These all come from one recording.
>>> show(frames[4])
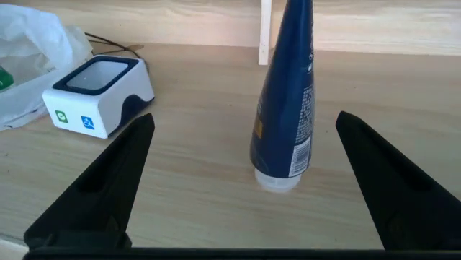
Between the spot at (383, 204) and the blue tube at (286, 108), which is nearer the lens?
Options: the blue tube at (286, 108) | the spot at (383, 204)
the spot at (383, 204)
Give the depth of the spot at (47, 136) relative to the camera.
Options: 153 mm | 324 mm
324 mm
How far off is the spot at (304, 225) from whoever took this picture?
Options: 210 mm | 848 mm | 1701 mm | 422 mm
210 mm
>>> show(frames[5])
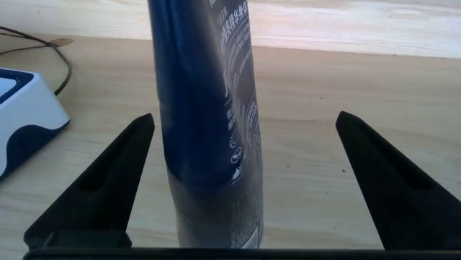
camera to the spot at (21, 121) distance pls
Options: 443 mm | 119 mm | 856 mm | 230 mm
230 mm
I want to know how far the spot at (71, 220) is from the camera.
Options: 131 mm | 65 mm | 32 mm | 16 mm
65 mm
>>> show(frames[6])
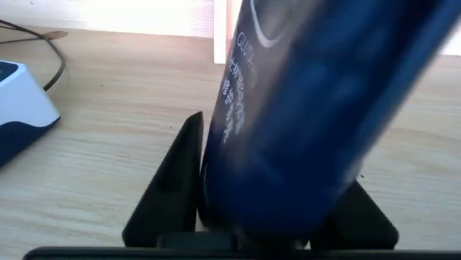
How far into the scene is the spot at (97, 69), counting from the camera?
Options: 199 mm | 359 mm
359 mm
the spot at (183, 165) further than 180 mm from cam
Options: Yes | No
No
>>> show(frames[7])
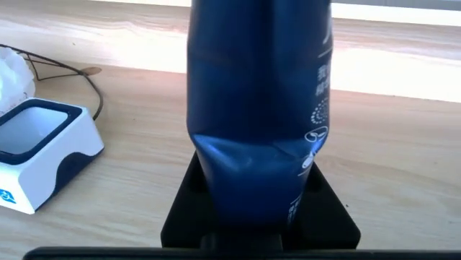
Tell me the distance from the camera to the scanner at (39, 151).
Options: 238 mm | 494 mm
238 mm
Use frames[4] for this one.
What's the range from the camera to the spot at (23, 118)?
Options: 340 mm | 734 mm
340 mm
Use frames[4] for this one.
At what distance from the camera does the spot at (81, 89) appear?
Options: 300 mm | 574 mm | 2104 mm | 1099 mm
300 mm
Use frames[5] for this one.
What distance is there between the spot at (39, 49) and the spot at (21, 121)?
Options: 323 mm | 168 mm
323 mm
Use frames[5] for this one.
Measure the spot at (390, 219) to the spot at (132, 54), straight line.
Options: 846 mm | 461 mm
461 mm
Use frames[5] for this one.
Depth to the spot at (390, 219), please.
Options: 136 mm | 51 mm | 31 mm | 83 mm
83 mm
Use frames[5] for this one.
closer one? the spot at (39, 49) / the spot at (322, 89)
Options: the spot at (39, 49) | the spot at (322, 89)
the spot at (322, 89)
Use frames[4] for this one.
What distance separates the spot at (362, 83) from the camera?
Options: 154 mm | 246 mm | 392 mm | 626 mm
392 mm
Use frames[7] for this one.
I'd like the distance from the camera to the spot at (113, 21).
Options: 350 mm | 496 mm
496 mm
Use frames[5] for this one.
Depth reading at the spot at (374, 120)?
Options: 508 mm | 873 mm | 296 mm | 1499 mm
296 mm
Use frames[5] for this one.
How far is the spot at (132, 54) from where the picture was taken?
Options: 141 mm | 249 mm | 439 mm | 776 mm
439 mm
